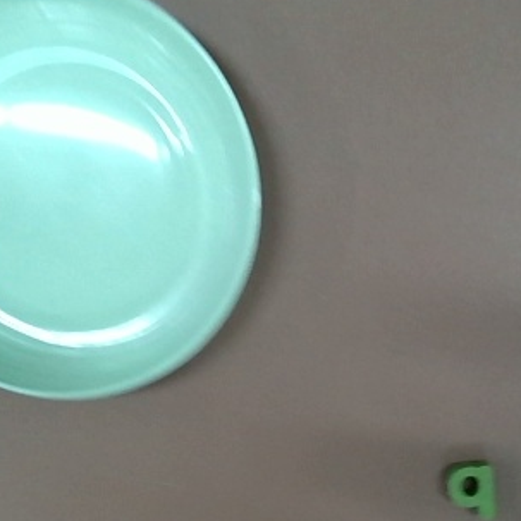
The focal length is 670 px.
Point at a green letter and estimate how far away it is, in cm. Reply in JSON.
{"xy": [471, 489], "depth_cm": 37.0}
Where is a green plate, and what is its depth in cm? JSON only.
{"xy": [49, 177], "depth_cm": 33.6}
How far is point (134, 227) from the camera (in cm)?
34.0
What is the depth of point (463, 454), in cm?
36.8
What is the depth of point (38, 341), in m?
0.349
